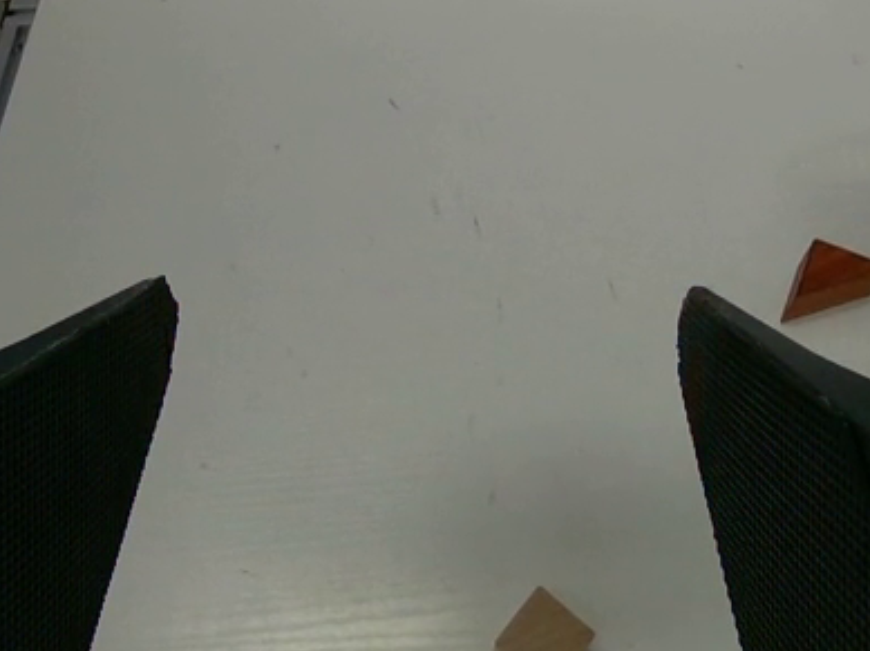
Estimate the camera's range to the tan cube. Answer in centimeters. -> about 35.6cm
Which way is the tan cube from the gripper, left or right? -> right
